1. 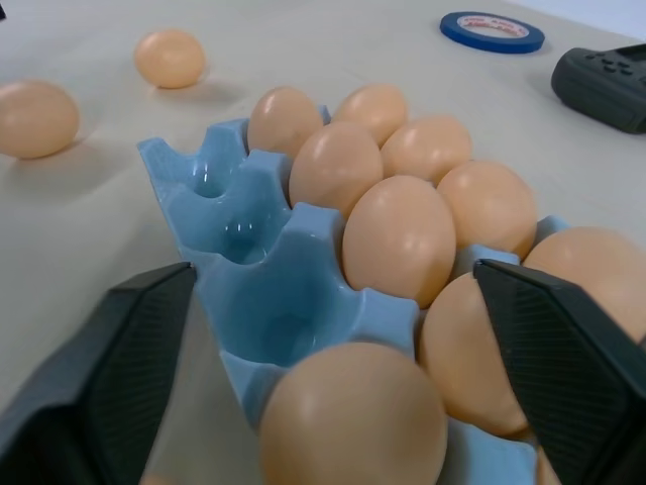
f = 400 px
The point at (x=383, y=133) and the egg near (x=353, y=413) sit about 16.3 cm from each other.
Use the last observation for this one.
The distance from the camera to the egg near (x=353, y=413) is 9.0 cm.
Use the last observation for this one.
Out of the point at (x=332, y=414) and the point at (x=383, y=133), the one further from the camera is the point at (x=383, y=133).
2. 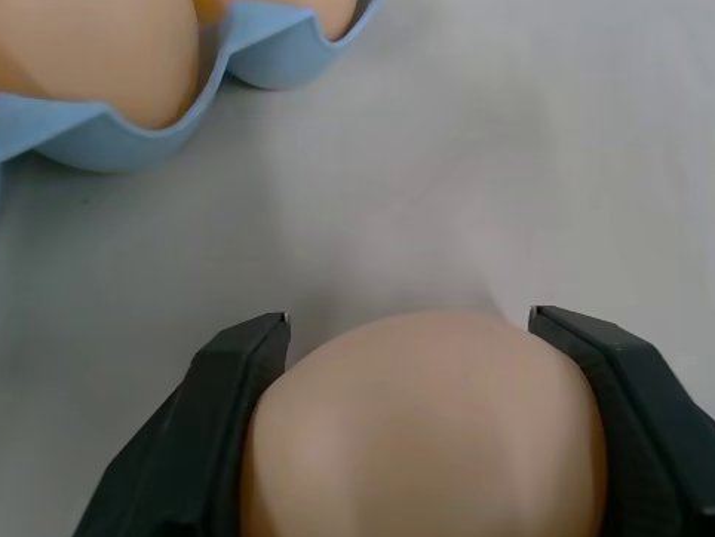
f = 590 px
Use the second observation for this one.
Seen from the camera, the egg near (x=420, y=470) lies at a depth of 6.2 cm.
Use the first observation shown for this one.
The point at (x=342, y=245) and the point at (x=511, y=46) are 41.2 cm apart.
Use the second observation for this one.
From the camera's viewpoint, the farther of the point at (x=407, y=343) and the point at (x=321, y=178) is the point at (x=321, y=178).
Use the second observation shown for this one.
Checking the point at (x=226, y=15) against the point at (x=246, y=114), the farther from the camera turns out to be the point at (x=246, y=114).
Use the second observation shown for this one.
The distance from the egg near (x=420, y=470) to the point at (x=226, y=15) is 9.5 cm.
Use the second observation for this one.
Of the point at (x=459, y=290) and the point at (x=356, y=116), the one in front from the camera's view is the point at (x=459, y=290).
